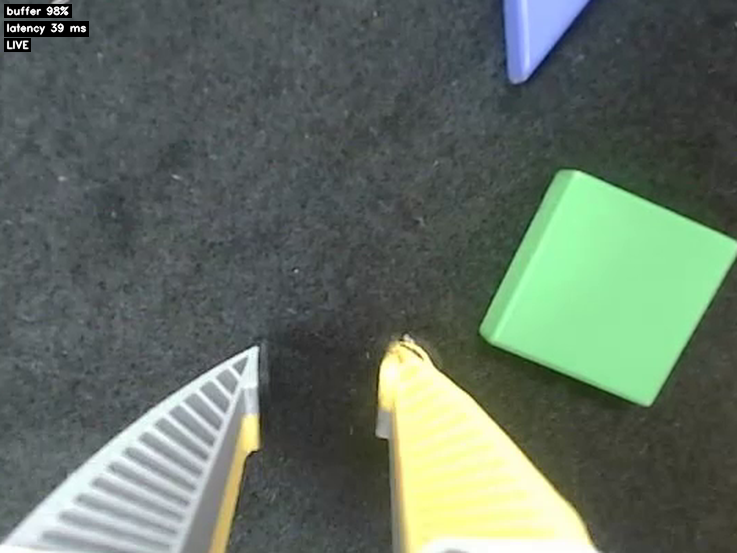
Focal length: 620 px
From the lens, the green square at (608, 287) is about thirteen centimetres away.
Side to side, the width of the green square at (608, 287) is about four centimetres.
